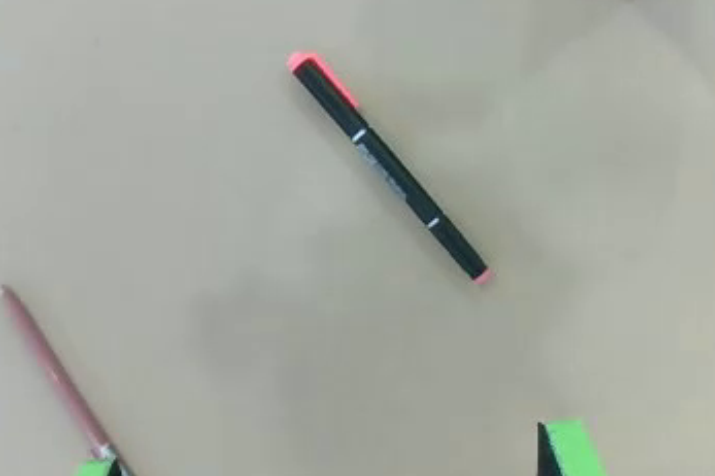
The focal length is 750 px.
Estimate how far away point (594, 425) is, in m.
0.34
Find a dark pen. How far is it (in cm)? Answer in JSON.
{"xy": [392, 167], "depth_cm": 33.7}
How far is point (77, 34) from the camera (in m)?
0.36
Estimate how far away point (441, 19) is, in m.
0.34
